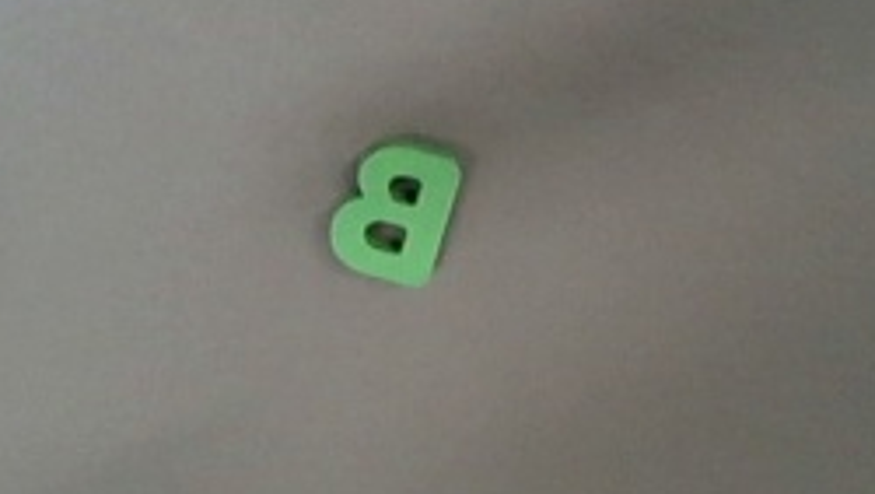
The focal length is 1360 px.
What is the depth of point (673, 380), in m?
0.33
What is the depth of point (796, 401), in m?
0.33
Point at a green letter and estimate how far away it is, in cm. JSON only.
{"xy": [386, 236], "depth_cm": 31.7}
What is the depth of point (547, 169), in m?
0.32
